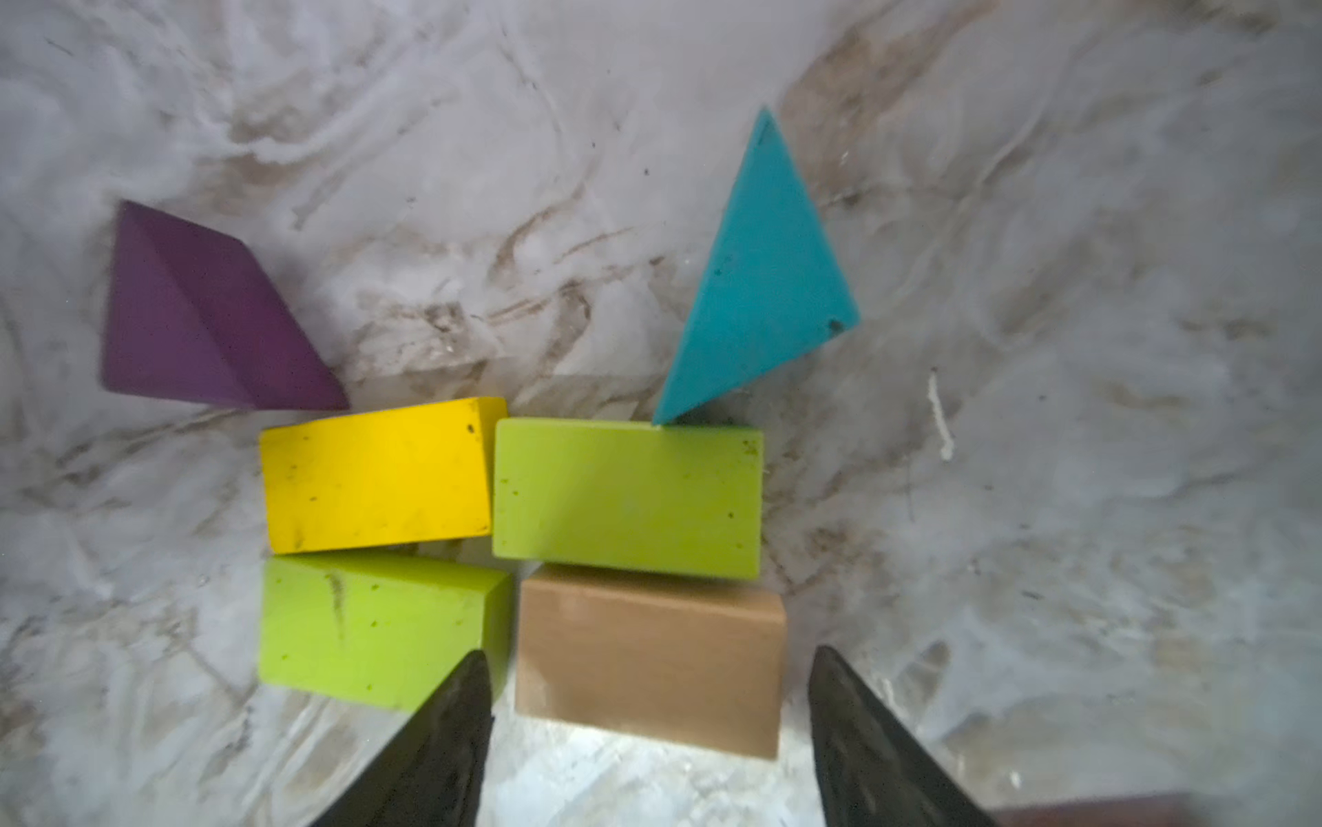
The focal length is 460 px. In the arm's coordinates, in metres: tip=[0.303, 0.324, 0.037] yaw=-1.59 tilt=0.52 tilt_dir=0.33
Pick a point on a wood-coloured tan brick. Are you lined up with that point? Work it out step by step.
Wood-coloured tan brick: pixel (645, 621)
Where the gripper would land: (655, 674)
Gap right in the picture ≈ -0.002 m
Gap up in the picture ≈ 0.010 m
Picture right, in the arm's axes = (cos(yaw), sin(yaw)) = (cos(-1.59), sin(-1.59)) = (-0.019, -1.000)
Picture up, in the arm's axes = (-sin(yaw), cos(yaw)) = (1.000, -0.019)
Move = gap right × picture right + gap up × picture up = -0.002 × (-0.019, -1.000) + 0.010 × (1.000, -0.019) = (0.010, 0.002) m
New position = tip + move = (0.303, 0.324) + (0.010, 0.002) = (0.313, 0.326) m
Length of the move = √(0.010² + 0.002²) = 0.010 m
Lined up (within 0.02 m)? 0.010 < 0.02, so yes
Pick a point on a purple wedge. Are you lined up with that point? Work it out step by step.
Purple wedge: pixel (194, 315)
Where the gripper would land: (655, 674)
Gap right in the picture ≈ -0.101 m
Gap up in the picture ≈ 0.069 m
Picture right, in the arm's axes = (cos(yaw), sin(yaw)) = (cos(-1.59), sin(-1.59)) = (-0.019, -1.000)
Picture up, in the arm's axes = (-sin(yaw), cos(yaw)) = (1.000, -0.019)
Move = gap right × picture right + gap up × picture up = -0.101 × (-0.019, -1.000) + 0.069 × (1.000, -0.019) = (0.071, 0.100) m
New position = tip + move = (0.303, 0.324) + (0.071, 0.100) = (0.374, 0.424) m
Length of the move = √(0.071² + 0.100²) = 0.123 m
Lined up (within 0.02 m)? 0.123 ≥ 0.02, so no
